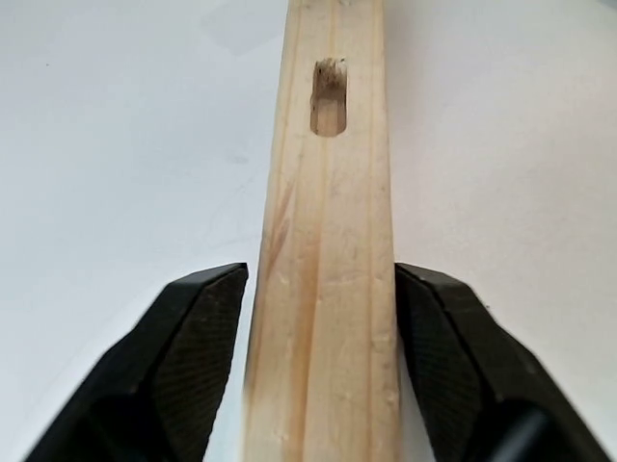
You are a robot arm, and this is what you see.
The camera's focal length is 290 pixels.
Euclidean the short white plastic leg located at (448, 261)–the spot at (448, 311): Not in view.
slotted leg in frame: True.
